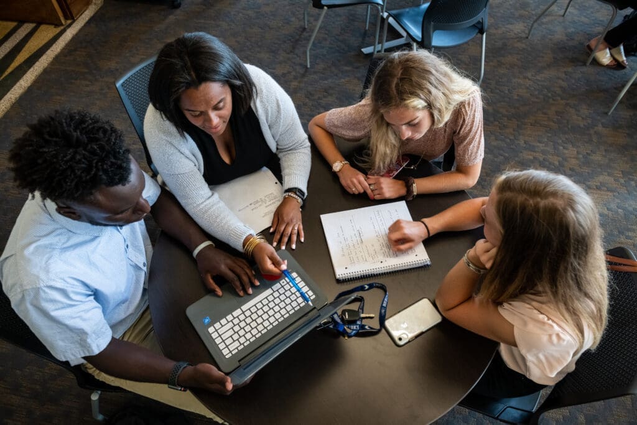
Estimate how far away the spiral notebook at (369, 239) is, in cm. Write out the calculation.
Opposite edges: (331, 263), (424, 246)
True span parallel to the image plane ~ 28.0 cm
Span in pixels = sqrt((424 - 331)**2 + (263 - 246)**2) = 95 px
Focal length ~ 410 px
Depth = focal length * true span / span in pixels = 410 * 28.0 / 95 = 120.8 cm
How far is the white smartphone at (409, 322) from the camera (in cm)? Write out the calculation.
Opposite edges: (389, 335), (435, 307)
True span parallel to the image plane ~ 14.4 cm
Span in pixels = sqrt((435 - 389)**2 + (335 - 307)**2) = 54 px
Depth = focal length * true span / span in pixels = 410 * 14.4 / 54 = 109.3 cm
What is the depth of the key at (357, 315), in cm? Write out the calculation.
Opposite edges: (339, 315), (375, 315)
True span parallel to the image plane ~ 9.3 cm
Span in pixels = 375 - 339 = 36 px
Depth = focal length * true span / span in pixels = 410 * 9.3 / 36 = 105.9 cm
